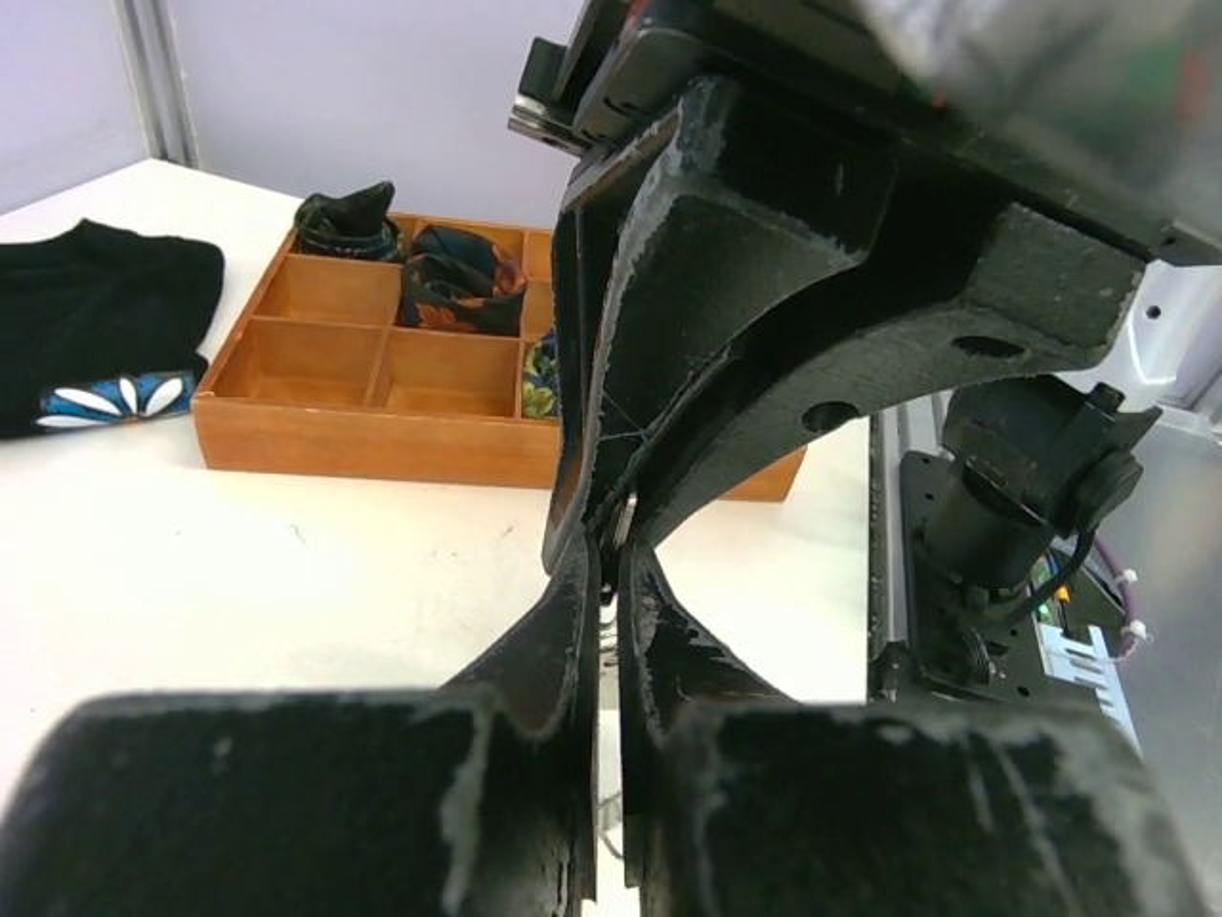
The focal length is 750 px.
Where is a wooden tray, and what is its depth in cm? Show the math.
Location: (316, 386)
Endpoints: (230, 337), (525, 354)
Size in the image = sqrt((525 - 230)^2 + (354 - 337)^2) = 295 px
True size ≈ 17.4 cm
Distance from the camera = focal length * true size / size in the image = 750 * 17.4 / 295 = 44.2 cm
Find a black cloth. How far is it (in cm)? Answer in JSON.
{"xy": [107, 306], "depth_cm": 46.1}
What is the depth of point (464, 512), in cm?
42.4
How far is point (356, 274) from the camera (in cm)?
51.9
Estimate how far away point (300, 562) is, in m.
0.378
